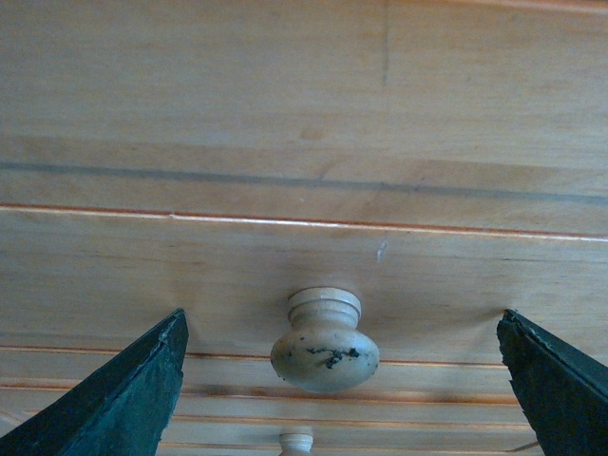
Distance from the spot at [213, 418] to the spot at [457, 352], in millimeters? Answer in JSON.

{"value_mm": 125}

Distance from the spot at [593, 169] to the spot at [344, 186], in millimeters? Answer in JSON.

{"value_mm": 42}

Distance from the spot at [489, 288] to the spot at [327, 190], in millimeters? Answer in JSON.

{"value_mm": 52}

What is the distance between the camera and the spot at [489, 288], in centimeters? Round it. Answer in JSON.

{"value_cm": 9}

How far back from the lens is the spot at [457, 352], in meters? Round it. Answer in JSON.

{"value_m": 0.12}

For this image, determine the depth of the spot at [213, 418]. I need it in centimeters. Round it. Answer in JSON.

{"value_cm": 18}

